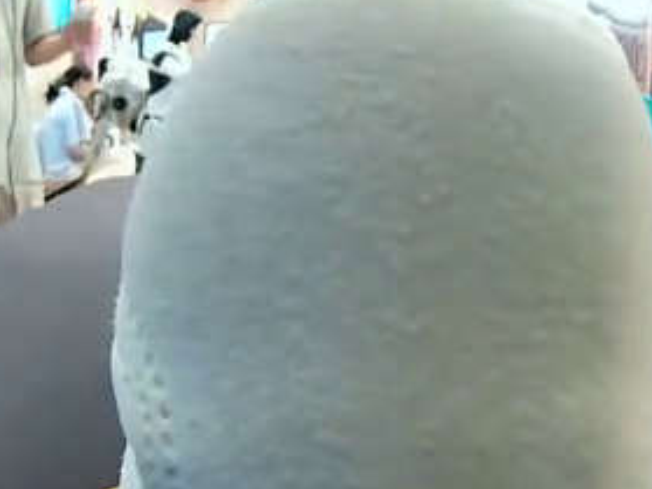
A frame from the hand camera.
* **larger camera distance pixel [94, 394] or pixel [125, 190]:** pixel [125, 190]
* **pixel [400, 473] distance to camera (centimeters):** 4.1
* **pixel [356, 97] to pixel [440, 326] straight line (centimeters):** 2.4
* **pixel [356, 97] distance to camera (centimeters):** 4.8
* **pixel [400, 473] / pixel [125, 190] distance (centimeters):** 74.7
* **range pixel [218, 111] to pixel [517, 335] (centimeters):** 3.8
